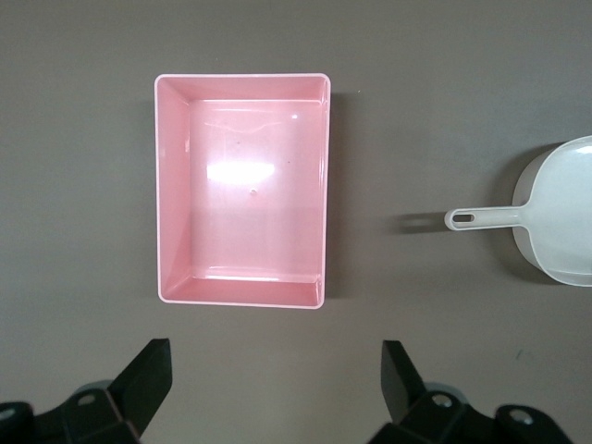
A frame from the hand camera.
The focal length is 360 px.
lens-to-bin at (172, 185) distance	553 millimetres
estimated depth of the spot at (47, 233)	628 millimetres
the spot at (113, 236)-the spot at (429, 410) closer to camera	the spot at (429, 410)
est. distance the bin at (172, 185) to the spot at (113, 236)	165 millimetres
